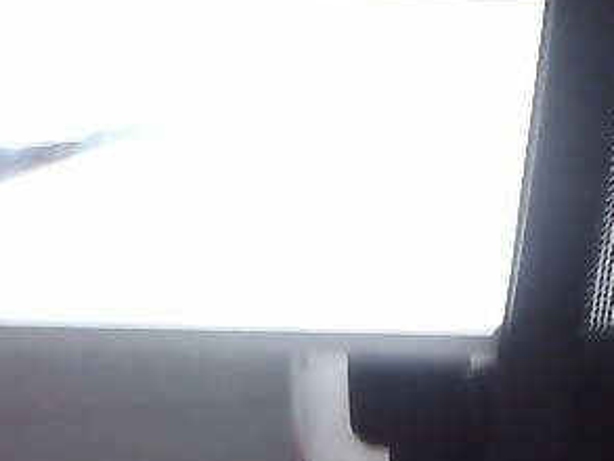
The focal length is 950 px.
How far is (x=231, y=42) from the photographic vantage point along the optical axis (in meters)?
0.886

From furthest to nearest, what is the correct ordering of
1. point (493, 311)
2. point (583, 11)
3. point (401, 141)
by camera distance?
point (401, 141) → point (493, 311) → point (583, 11)

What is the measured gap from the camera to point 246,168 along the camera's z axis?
656mm

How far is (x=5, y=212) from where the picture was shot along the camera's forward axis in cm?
61.6

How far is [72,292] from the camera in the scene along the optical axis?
534 millimetres

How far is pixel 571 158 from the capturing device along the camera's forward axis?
14.16 inches

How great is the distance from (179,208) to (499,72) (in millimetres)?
334

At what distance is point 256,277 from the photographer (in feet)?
1.764

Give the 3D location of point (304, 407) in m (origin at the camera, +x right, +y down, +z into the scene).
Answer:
(-0.001, 0.166, 0.901)

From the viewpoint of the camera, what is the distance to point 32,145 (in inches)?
26.64

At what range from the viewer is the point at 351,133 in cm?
70.3

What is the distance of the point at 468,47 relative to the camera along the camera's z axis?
85.9cm

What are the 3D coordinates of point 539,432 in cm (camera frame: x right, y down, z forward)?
(11.8, 10.3, 47.4)

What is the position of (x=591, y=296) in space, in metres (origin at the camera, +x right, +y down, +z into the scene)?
(0.126, 0.029, 0.411)

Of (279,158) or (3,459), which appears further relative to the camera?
(3,459)

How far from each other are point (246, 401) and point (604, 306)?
533 millimetres

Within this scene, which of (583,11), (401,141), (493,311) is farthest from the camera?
(401,141)

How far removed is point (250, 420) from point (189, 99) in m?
0.320

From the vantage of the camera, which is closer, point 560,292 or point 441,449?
point 560,292

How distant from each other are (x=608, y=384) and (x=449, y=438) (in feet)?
0.483

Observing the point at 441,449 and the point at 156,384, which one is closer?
the point at 441,449

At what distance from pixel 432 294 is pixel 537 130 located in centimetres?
17.7

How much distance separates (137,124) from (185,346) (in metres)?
0.249
